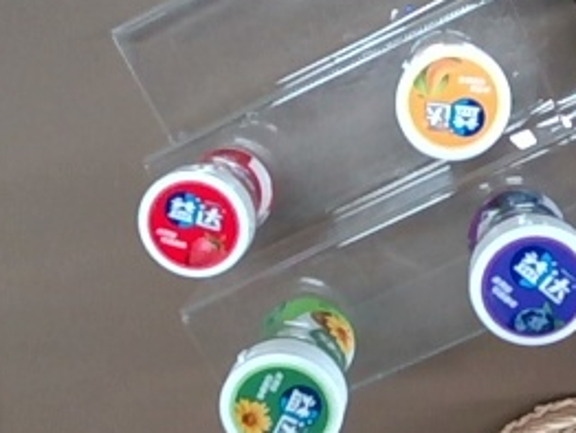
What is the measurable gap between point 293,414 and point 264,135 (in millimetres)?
246

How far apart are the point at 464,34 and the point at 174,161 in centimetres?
19.7

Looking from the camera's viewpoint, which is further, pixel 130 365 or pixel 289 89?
pixel 130 365

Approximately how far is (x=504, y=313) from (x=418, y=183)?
7.66 inches

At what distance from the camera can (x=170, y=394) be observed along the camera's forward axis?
63.9cm

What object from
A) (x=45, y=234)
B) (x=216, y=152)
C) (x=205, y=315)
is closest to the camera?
(x=216, y=152)

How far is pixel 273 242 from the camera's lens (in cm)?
58.7

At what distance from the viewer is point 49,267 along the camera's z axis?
2.083ft

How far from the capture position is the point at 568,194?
0.525 m

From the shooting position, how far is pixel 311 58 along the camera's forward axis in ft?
1.855

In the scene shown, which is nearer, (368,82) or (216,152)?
(216,152)

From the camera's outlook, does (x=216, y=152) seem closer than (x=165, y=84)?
Yes

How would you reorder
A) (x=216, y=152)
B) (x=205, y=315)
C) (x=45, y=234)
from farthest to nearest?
(x=45, y=234) > (x=205, y=315) > (x=216, y=152)

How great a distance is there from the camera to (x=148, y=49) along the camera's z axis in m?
0.586

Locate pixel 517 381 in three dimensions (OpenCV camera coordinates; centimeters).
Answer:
(16.0, 11.6, 59.6)

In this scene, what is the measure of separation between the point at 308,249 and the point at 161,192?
0.164 m

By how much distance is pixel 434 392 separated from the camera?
0.607 m

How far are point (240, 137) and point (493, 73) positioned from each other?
0.244 metres

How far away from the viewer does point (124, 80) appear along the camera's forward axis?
1.958 ft

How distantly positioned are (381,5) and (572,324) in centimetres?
27.3

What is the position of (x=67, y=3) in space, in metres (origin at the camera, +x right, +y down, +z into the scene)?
(-0.136, -0.134, 0.593)

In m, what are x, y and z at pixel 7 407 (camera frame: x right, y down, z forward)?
(-0.196, 0.137, 0.665)

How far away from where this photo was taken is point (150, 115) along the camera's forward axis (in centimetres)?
59.9
